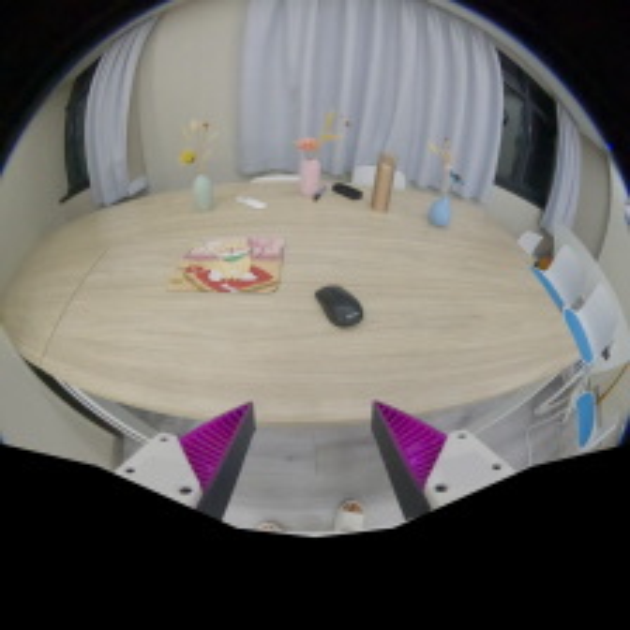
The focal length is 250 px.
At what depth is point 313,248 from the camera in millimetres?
600

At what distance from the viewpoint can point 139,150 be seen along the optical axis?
0.942 meters

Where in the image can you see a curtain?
[338,71]

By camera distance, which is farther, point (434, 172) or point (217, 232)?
point (434, 172)

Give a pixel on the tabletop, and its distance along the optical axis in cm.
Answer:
[170,352], 36.9 cm

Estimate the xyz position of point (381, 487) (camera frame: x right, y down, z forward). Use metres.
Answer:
(0.279, 0.739, 0.824)

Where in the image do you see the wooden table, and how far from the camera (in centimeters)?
(142, 338), 38.0 centimeters

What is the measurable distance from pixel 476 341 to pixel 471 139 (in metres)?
1.523

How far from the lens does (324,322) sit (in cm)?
44.1

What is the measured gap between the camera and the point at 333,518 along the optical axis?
0.722 meters

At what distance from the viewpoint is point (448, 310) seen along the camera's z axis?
0.485 metres

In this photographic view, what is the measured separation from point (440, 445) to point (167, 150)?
1.745 metres

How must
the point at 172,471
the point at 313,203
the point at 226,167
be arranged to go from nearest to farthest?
the point at 172,471 < the point at 313,203 < the point at 226,167

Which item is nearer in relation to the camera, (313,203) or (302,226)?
(302,226)

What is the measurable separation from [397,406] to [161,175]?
1.742 meters

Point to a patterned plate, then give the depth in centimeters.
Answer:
(234, 268), 52.8 centimeters

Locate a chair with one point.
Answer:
(572, 282)

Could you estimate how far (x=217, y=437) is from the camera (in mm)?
110

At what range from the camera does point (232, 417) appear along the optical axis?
0.131 metres

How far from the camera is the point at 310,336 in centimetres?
41.9

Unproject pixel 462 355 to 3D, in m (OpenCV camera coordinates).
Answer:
(0.280, 0.079, 0.404)

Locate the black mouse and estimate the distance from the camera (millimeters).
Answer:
(338, 305), 430 millimeters

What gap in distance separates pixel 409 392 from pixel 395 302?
0.658 ft
